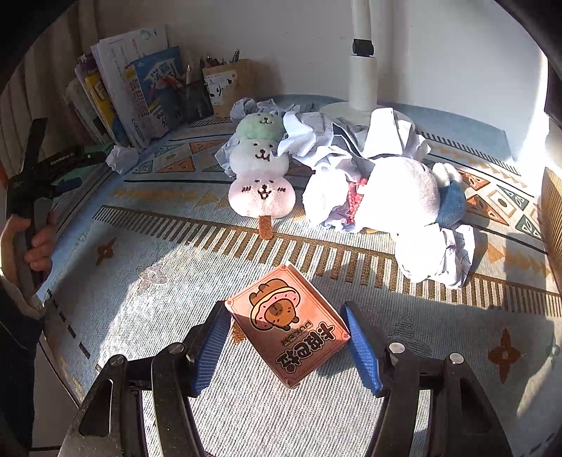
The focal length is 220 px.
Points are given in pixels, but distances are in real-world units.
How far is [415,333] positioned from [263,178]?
157mm

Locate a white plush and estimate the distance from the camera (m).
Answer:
(404, 190), 0.099 m

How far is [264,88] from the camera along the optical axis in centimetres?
37.6

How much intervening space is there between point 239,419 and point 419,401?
107 millimetres

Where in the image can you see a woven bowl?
(551,211)

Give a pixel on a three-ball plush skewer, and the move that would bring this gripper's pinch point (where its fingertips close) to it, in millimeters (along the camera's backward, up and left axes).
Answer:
(262, 169), offset (-41, 103, 19)

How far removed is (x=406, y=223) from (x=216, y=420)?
0.17 meters

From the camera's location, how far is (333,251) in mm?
156

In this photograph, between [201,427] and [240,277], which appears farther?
[240,277]

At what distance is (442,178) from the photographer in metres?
0.10

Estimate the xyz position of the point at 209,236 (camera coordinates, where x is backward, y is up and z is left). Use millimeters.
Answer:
(-181, 11, 65)

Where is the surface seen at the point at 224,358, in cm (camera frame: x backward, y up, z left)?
(-11.9, -6.8, 3.7)

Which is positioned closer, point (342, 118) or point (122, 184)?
point (342, 118)

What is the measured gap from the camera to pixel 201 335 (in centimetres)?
8.0

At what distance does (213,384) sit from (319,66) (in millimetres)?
491

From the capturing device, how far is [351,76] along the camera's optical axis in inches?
9.83

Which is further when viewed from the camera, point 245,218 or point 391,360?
point 245,218

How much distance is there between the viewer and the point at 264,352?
0.299ft

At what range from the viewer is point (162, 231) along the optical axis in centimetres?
19.4

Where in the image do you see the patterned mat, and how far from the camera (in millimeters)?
(158,281), 159 millimeters

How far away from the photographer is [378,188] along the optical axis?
0.360 ft

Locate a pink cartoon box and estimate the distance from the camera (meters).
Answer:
(292, 316), 0.101 meters
